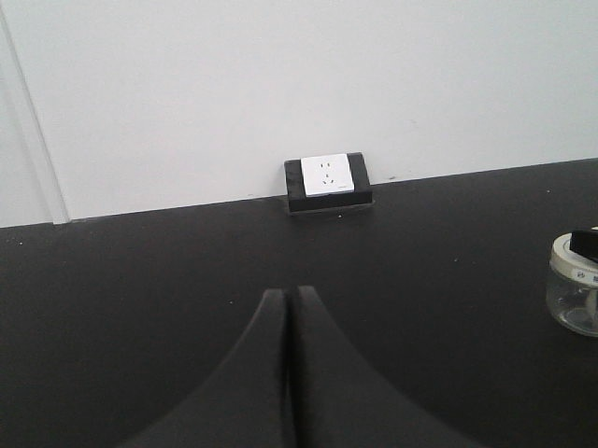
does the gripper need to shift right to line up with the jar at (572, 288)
Yes
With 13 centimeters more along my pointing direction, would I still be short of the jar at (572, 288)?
Yes
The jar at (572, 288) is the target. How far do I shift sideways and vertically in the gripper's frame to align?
26.3 centimeters to the right and 15.6 centimeters down
